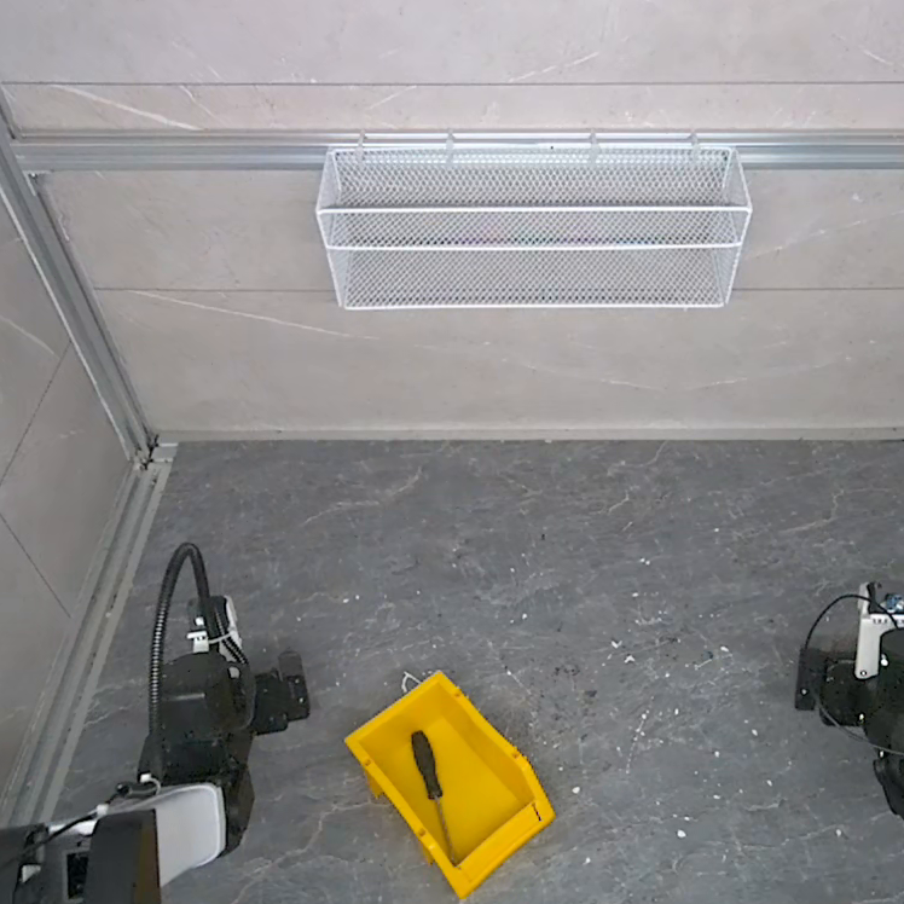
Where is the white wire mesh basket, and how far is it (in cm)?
(418, 237), 90.4 cm
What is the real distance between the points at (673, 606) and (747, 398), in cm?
34.7
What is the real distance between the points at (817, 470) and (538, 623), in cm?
45.7
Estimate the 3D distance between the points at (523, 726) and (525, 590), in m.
0.183
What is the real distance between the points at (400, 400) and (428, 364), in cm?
8.3
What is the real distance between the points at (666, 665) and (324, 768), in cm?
39.4
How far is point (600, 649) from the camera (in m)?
1.018
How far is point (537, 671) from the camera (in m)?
0.999
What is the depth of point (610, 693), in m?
0.981
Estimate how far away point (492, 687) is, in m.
0.987
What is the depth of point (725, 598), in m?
1.065
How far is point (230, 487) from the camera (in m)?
1.174
